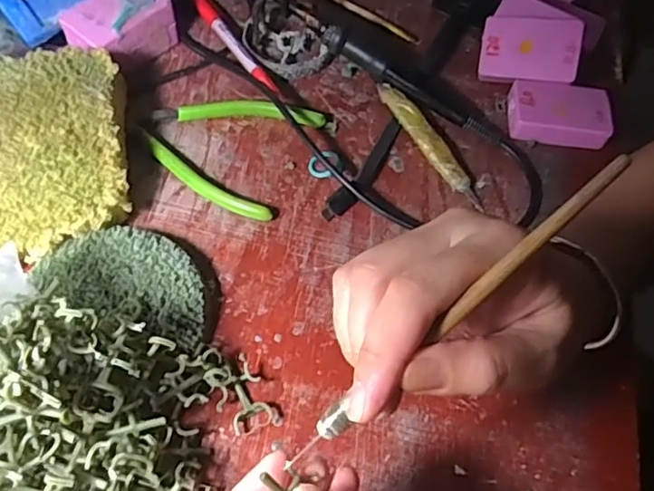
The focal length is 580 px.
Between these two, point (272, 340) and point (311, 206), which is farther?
point (311, 206)

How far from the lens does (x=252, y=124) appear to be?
0.414 m

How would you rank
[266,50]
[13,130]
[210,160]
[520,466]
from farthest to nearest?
[266,50]
[210,160]
[13,130]
[520,466]

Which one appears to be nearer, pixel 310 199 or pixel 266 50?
pixel 310 199

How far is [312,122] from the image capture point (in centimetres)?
41.2

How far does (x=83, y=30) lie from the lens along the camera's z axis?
0.398m

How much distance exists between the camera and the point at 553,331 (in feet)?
0.718

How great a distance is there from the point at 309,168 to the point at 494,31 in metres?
0.177

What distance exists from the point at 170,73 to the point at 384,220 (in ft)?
0.649

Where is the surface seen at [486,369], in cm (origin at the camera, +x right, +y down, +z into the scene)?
(5.5, 4.3, 19.9)

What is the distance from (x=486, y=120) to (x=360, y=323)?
266mm

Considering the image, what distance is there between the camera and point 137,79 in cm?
41.4

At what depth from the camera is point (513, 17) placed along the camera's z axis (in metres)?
0.432

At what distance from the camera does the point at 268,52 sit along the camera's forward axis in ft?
1.494

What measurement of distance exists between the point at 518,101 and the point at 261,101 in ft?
0.610

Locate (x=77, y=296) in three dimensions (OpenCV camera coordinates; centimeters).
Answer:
(-13.4, 2.7, 31.0)

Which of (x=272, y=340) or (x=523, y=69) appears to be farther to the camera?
(x=523, y=69)

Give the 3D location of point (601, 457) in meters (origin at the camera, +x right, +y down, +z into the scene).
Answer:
(0.148, 0.114, 0.310)

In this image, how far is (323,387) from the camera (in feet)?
1.056

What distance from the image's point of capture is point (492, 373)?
198 millimetres

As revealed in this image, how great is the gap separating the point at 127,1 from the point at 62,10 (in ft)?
0.153

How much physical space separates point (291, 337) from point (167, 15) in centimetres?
25.6

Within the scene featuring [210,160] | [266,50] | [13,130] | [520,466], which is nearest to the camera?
[520,466]
